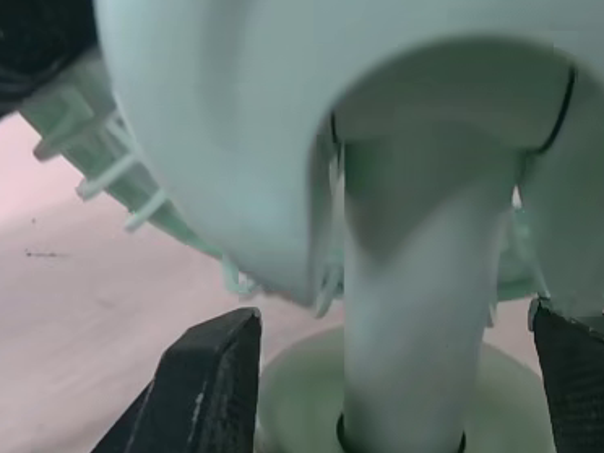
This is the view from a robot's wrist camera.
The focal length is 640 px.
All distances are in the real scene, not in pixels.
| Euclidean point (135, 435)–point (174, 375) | 0.4 inches |
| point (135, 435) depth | 2.6 inches |
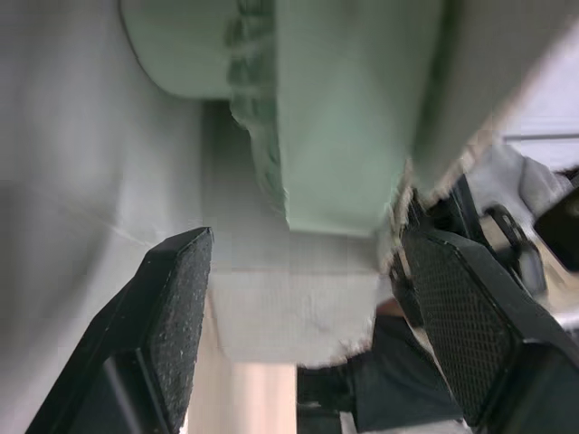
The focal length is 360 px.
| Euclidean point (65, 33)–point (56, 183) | 1.4 inches |
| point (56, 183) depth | 3.2 inches |
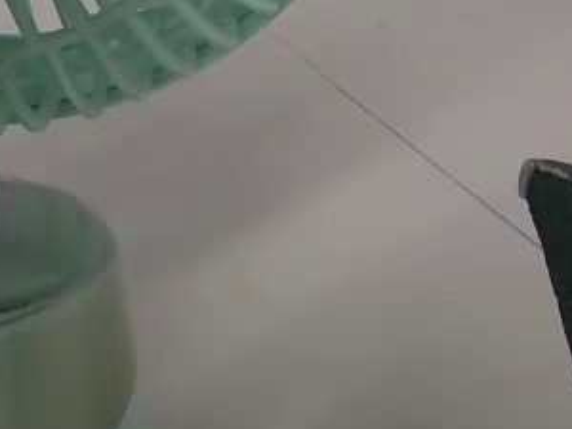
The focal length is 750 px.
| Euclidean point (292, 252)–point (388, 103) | 3.3 inches |
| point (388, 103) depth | 11.9 inches |
